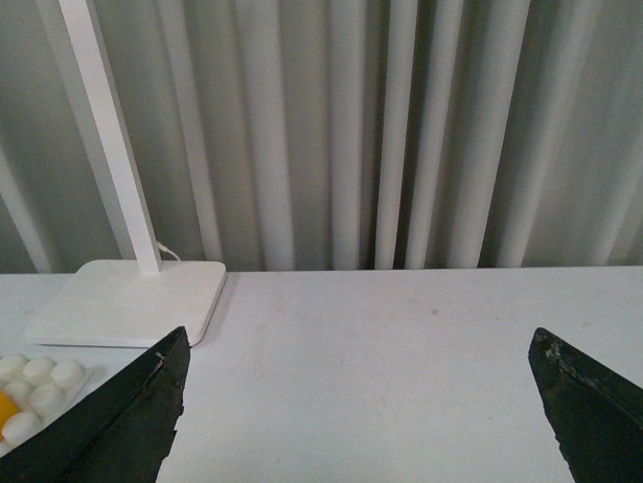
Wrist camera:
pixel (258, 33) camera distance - 0.481 m
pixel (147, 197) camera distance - 0.617 m
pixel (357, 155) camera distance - 0.553 m
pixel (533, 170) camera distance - 0.543 m
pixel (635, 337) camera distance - 0.483 m
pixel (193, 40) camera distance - 0.500 m
